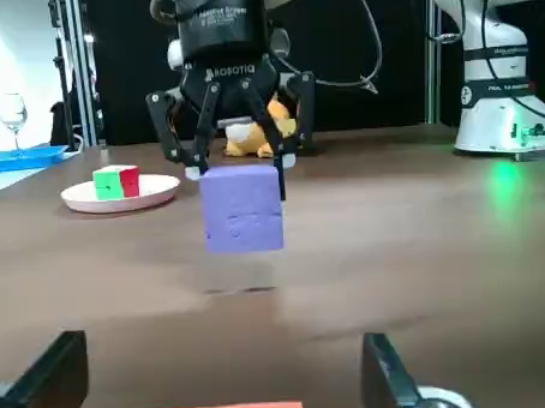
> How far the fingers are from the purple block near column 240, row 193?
7.0 inches.
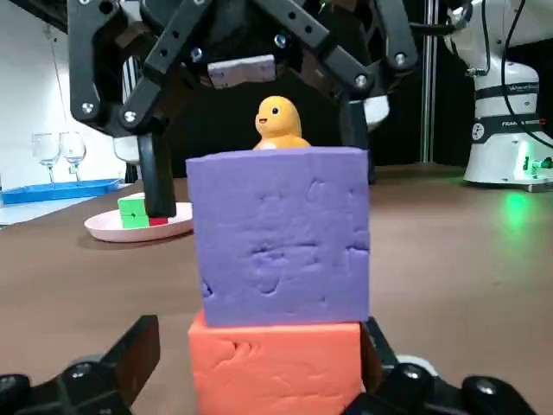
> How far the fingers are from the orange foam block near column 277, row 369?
1.5 inches.
